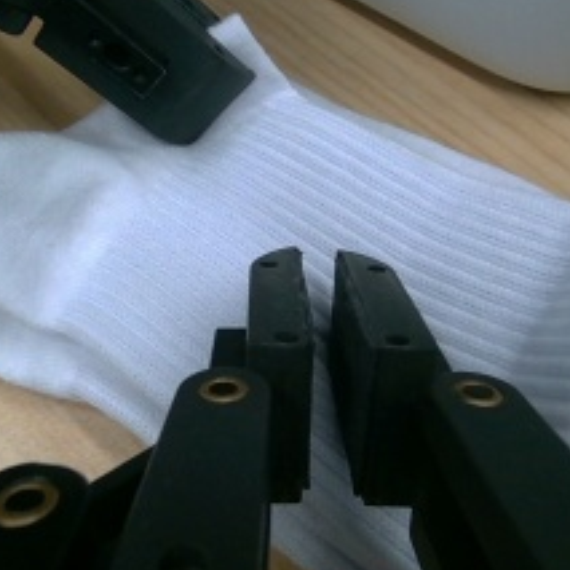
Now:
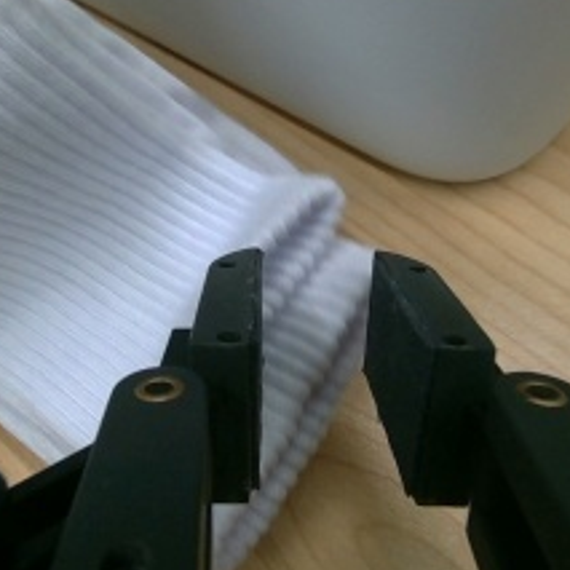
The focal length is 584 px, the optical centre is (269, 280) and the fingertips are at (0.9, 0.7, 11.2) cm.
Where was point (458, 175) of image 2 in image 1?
[556, 86]
